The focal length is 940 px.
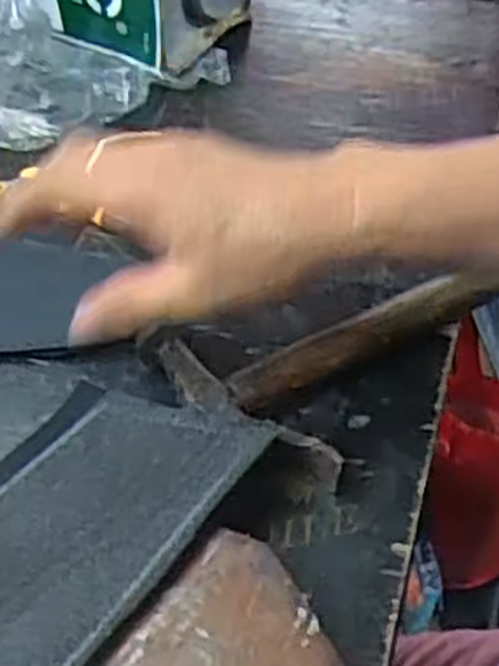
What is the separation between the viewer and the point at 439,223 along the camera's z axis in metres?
0.37

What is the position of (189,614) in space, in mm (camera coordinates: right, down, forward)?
(-23, 107, 349)

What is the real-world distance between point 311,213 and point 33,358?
173 millimetres

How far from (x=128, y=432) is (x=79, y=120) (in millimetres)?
267

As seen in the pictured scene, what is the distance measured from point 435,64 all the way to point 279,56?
0.10 meters

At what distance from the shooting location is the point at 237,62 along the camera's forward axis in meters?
0.64

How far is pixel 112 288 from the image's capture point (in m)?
0.39

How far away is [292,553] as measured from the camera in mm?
388

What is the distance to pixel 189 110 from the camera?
0.60 metres

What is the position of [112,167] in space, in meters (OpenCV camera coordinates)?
(-0.055, -0.065, 0.384)

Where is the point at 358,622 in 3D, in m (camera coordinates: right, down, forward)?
(0.043, 0.115, 0.366)

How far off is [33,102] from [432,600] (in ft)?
1.74

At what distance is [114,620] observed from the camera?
33.8 centimetres

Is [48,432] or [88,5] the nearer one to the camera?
[48,432]

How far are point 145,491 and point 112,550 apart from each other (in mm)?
30

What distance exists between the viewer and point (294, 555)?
387 millimetres

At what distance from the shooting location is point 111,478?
0.38 m

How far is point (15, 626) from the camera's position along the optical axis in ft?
1.10

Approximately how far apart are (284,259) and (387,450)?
10.8 centimetres
